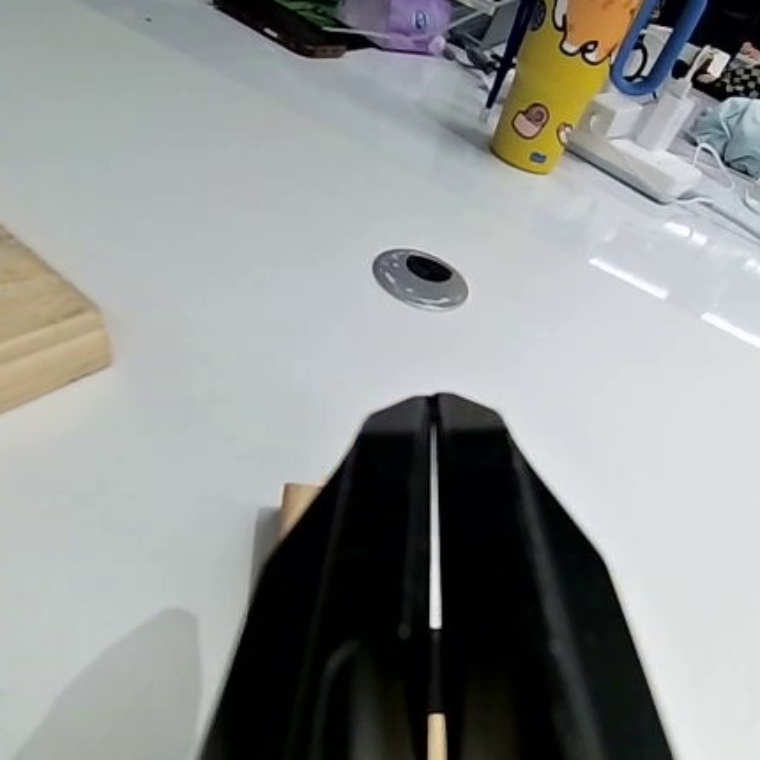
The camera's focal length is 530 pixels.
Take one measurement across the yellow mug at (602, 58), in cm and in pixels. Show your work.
Physical size ≈ 12.7 cm
Endpoints: (530, 26), (659, 84)
Size in the image = √((659 − 530)² + (84 − 26)²) = 141 px
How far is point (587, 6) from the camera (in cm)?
42.1
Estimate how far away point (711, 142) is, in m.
0.826
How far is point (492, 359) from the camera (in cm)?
27.7
